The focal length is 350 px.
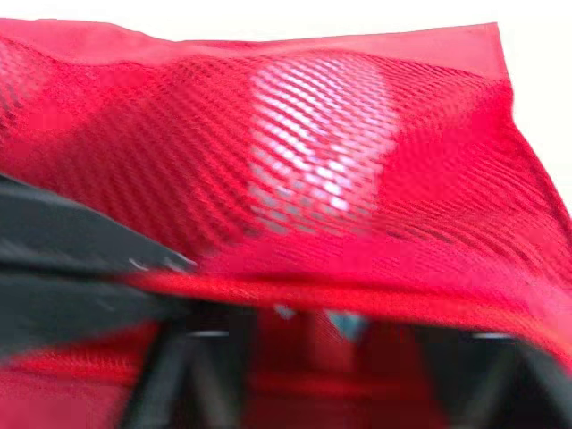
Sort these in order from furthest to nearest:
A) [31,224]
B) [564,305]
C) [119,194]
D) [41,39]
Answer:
[41,39] → [119,194] → [564,305] → [31,224]

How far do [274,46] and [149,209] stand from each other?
98 millimetres

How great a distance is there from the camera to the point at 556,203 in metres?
0.109

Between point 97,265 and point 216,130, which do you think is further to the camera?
point 216,130

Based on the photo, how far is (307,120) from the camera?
0.394 ft

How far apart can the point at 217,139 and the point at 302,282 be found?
0.078 meters

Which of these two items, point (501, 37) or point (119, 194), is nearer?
point (119, 194)

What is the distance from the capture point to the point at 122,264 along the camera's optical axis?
0.062 metres

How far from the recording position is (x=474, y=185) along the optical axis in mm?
114

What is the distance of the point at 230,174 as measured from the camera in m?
0.112

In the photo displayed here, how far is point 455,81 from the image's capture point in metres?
0.142

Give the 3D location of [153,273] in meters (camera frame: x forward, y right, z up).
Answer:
(0.064, -0.024, -0.011)

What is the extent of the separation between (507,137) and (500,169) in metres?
0.018

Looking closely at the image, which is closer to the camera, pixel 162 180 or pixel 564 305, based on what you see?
pixel 564 305

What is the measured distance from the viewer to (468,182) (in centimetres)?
11.5

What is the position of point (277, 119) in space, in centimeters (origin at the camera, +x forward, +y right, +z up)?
(12.1, -0.3, 3.3)

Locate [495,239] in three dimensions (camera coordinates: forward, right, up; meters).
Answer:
(0.093, 0.056, -0.007)

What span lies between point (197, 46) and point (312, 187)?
0.107 meters

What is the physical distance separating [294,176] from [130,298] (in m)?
0.059

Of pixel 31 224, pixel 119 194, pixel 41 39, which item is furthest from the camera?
pixel 41 39

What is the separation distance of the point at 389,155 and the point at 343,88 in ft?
0.114

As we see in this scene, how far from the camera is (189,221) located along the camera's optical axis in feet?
0.335

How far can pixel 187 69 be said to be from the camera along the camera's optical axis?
154 mm
